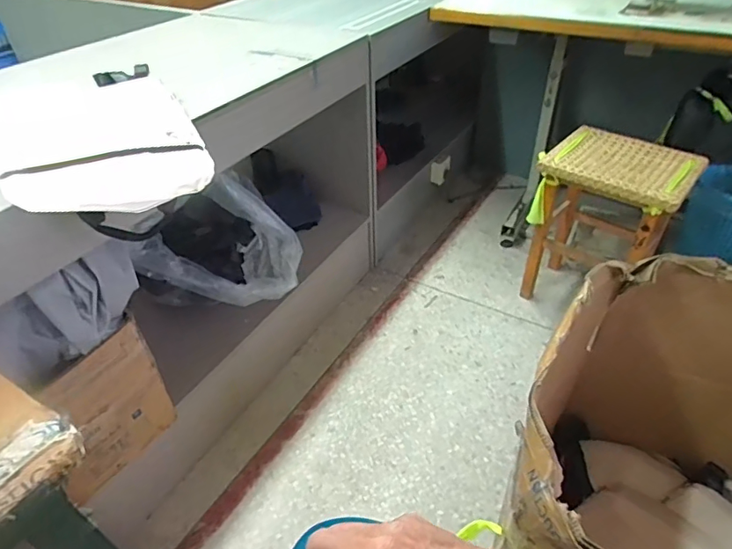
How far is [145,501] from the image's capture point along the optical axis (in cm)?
112.1

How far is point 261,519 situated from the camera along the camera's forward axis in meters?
1.110

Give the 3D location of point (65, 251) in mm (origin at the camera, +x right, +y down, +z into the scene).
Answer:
(-458, -36, 764)

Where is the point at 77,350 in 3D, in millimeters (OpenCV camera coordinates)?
(-447, 118, 778)

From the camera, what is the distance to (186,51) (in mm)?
1184

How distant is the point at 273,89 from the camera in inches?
41.70

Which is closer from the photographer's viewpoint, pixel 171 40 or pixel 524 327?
pixel 171 40

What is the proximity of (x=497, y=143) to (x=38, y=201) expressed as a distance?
6.300ft

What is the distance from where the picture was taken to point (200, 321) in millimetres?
1237

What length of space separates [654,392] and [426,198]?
1203 millimetres

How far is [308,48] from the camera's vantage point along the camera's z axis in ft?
3.898

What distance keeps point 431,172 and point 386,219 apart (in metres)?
0.300

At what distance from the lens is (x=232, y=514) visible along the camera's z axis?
1.128 metres

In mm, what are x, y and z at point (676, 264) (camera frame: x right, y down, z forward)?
(475, -16, 769)

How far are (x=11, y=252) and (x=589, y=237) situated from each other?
158.8cm

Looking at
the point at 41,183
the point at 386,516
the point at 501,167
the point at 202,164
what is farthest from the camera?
the point at 501,167

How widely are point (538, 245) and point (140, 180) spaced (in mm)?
1159

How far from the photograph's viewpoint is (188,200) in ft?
3.604

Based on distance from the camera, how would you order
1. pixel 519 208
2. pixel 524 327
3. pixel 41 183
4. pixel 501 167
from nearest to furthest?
pixel 41 183
pixel 524 327
pixel 519 208
pixel 501 167

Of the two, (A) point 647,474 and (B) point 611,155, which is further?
(B) point 611,155

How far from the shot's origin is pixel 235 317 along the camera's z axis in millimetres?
1254

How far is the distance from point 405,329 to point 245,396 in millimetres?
512

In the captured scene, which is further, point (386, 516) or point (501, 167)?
point (501, 167)
